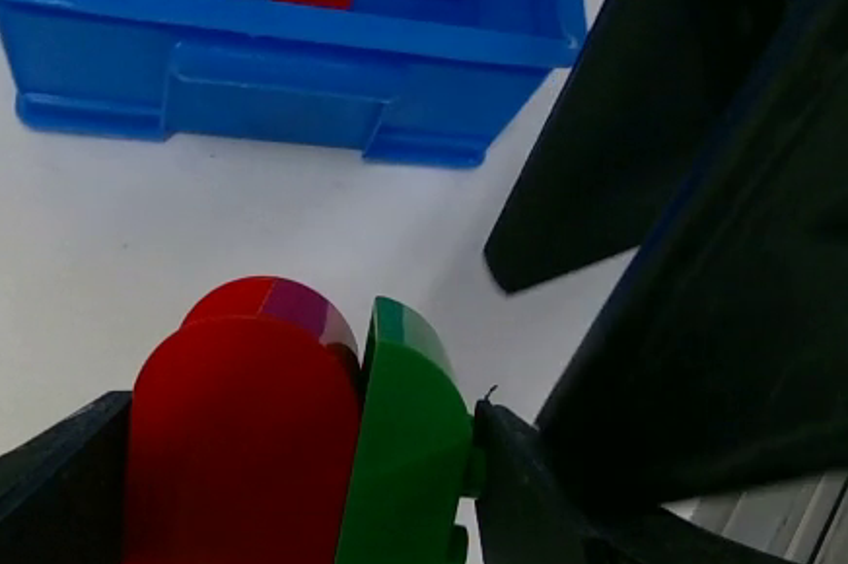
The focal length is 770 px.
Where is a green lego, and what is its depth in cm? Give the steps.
Pixel: (401, 537)
Edges: (357, 444), (473, 461)
Size in the image = √((473 − 357)² + (461 − 444)²) = 117 px
Real size ≈ 2.0 cm
Depth = focal length × real size / size in the image = 770 × 2.0 / 117 = 13.2 cm
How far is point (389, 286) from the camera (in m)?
0.30
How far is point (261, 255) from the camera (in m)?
0.30
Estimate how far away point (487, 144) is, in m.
0.31
